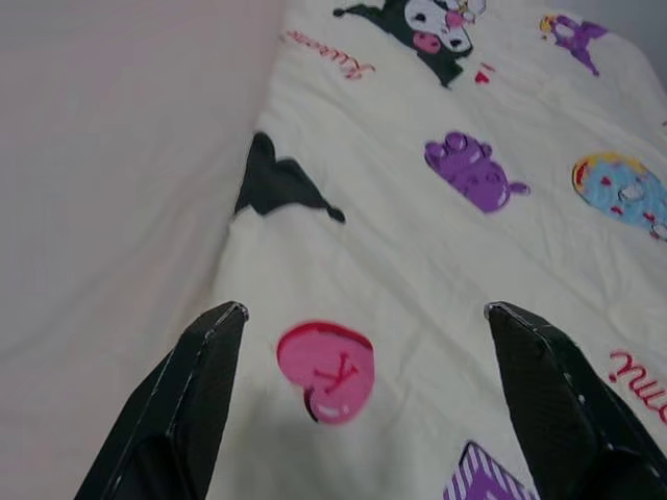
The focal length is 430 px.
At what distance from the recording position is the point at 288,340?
285 mm

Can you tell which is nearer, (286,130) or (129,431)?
(129,431)

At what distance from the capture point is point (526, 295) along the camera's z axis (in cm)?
36.9

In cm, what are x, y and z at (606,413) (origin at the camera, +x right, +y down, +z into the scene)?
(4.5, 2.8, 7.0)

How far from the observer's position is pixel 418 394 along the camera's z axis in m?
0.28

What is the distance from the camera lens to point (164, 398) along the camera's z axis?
0.07 m

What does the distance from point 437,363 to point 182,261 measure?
242 millimetres

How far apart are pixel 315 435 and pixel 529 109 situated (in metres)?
0.49

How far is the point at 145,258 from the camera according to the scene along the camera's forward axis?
0.39 m

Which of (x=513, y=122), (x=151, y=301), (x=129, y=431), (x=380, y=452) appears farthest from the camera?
(x=513, y=122)

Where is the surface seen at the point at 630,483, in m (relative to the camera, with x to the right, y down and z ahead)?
(0.046, 0.037, 0.065)

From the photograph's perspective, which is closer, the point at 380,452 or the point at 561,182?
the point at 380,452

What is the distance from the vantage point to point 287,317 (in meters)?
0.30

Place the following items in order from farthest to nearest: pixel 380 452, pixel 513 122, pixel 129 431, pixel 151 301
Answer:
pixel 513 122 > pixel 151 301 > pixel 380 452 > pixel 129 431

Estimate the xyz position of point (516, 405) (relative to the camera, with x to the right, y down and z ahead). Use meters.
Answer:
(0.042, 0.036, 0.096)

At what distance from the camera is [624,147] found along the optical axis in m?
0.52

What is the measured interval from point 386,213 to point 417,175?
0.247 feet

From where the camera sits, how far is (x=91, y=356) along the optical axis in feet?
1.07

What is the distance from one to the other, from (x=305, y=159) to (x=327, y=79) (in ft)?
0.52

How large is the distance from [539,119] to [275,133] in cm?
33.9

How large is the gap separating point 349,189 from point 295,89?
172mm

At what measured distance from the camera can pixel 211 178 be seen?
1.497 ft

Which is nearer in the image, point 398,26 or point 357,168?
point 357,168
